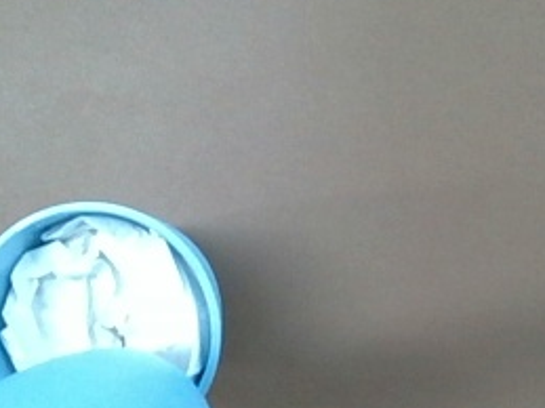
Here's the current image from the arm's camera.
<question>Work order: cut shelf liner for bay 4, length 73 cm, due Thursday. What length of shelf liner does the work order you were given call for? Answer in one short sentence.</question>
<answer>The work order calls for 73 cm of shelf liner.</answer>
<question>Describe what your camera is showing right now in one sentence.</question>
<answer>A round blue container holding crumpled white material sits at the lower left of a plain brownish-grey surface, with a smooth blue shape in front of it at the bottom edge.</answer>
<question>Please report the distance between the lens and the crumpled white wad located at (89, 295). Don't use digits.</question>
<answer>twenty-eight centimetres</answer>
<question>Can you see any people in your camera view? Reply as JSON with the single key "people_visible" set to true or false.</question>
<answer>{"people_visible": false}</answer>
